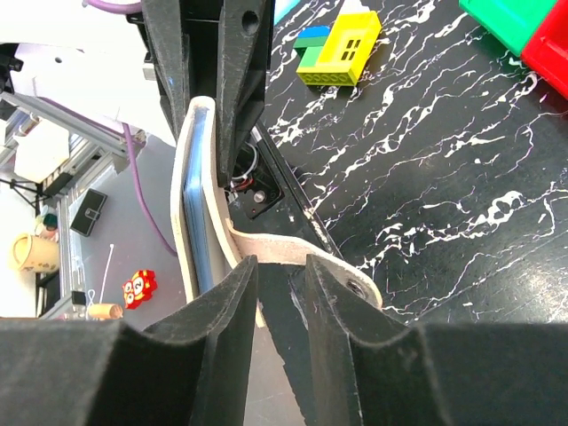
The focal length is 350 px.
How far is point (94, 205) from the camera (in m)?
0.80
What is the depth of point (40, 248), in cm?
220.5
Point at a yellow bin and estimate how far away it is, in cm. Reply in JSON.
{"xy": [34, 253], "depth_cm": 217.2}
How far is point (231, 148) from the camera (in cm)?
17.7
